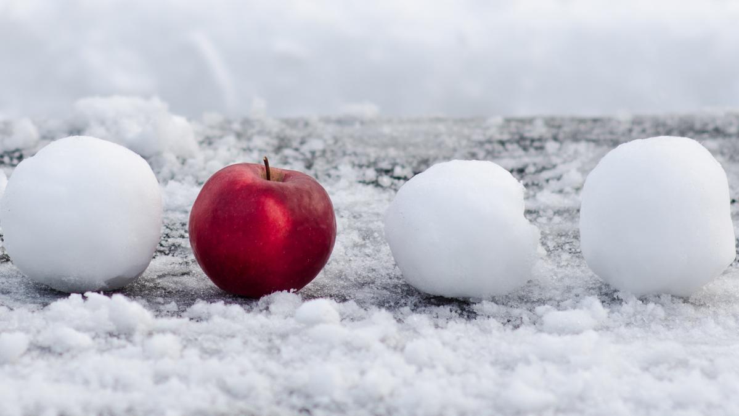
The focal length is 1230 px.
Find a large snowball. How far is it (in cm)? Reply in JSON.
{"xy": [461, 230], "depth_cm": 63.5}
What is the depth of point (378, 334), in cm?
58.8
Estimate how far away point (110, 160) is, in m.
0.654
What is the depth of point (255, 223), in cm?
64.0
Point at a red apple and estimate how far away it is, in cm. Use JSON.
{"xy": [262, 229], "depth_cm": 64.0}
